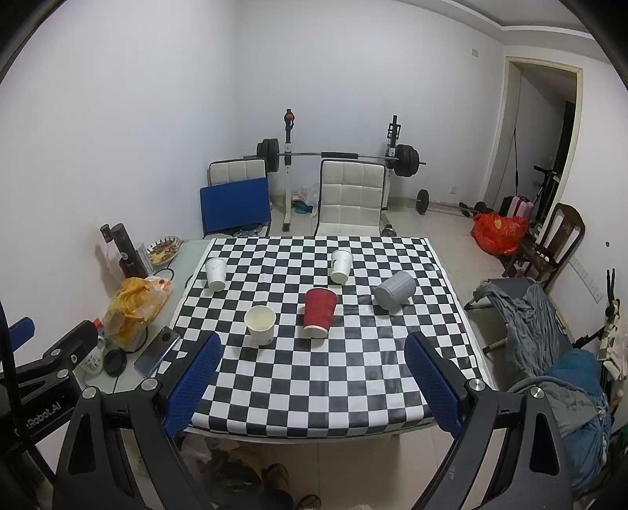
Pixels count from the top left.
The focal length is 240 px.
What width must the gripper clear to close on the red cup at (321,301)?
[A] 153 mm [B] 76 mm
B
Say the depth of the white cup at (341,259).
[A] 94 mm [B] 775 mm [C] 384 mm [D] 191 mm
B
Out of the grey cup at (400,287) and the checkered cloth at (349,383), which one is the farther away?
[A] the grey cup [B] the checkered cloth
A
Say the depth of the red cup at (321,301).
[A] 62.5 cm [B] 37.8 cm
A
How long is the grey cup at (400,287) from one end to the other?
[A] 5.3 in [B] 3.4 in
A
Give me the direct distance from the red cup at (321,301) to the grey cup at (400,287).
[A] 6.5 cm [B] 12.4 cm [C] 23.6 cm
C
